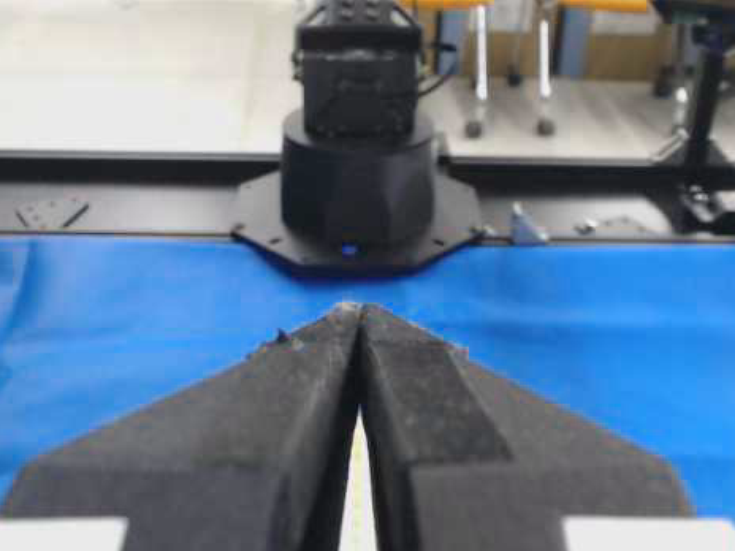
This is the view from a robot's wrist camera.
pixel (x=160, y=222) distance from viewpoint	0.81 metres
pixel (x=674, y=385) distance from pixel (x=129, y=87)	3.02 metres
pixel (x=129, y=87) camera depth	3.40 metres
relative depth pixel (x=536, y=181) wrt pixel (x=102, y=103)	-2.37 metres
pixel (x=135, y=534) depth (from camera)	0.07 metres
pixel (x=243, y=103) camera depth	3.31 metres
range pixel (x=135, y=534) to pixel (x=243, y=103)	3.31 metres
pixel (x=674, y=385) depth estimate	0.63 metres
